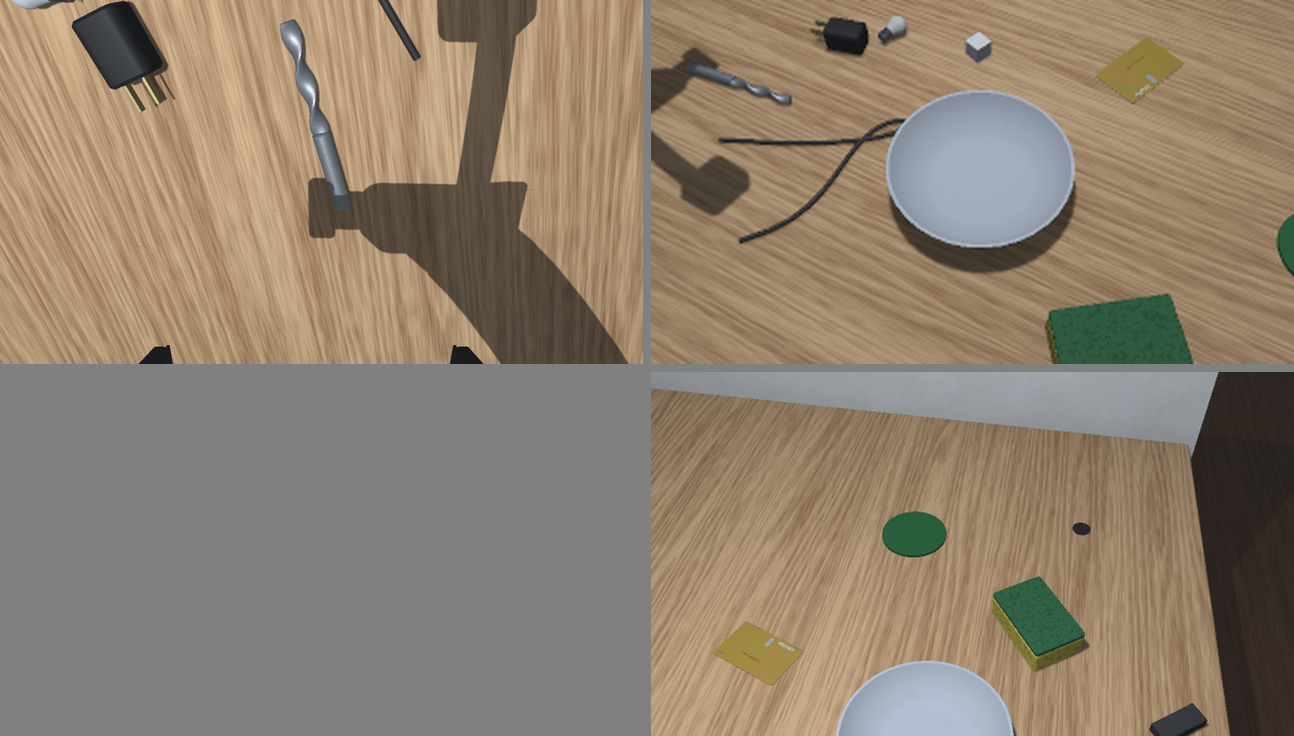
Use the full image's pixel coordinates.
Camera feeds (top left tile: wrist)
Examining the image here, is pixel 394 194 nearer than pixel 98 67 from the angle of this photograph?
No

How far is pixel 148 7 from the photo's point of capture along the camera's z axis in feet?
0.903

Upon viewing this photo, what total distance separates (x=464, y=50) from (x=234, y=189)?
0.571 ft

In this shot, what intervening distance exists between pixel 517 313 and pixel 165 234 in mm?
274

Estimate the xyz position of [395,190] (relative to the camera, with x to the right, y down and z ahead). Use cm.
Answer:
(5.1, 0.5, 31.9)

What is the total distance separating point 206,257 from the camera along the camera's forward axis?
1.148ft

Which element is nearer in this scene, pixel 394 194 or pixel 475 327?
pixel 394 194

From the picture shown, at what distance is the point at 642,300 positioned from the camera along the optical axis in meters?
0.350

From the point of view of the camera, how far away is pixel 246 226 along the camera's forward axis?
33.7 centimetres

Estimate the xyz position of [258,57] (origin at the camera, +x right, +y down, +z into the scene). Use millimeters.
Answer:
(-38, -76, 285)

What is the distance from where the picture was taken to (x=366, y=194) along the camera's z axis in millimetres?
322

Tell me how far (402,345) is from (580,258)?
0.149m

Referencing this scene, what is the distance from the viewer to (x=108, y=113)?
30.4 centimetres

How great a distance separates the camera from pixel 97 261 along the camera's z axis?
35.6 centimetres

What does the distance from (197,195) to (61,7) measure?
0.141m

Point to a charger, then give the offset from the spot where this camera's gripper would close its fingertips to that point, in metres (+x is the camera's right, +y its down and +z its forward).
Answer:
[120, 49], offset (-0.108, -0.123, 0.124)

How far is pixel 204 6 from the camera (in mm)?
274

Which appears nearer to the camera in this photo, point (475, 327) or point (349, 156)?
point (349, 156)
